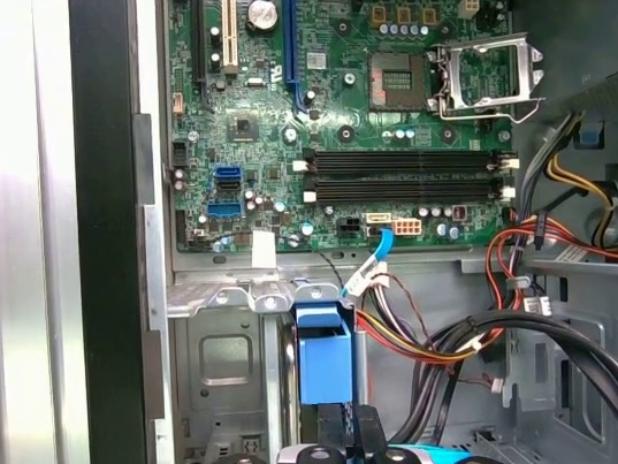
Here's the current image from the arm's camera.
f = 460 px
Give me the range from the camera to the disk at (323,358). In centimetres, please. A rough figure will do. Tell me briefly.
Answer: The disk at (323,358) sits 18 cm from the camera.
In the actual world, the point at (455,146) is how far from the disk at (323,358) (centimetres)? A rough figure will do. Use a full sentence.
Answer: The distance from the point at (455,146) to the disk at (323,358) is 22 cm.
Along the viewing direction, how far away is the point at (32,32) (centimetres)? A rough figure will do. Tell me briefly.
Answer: The depth at the point at (32,32) is 32 cm.
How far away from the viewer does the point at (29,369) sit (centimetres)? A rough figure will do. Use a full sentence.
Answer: The range from the camera to the point at (29,369) is 32 cm.
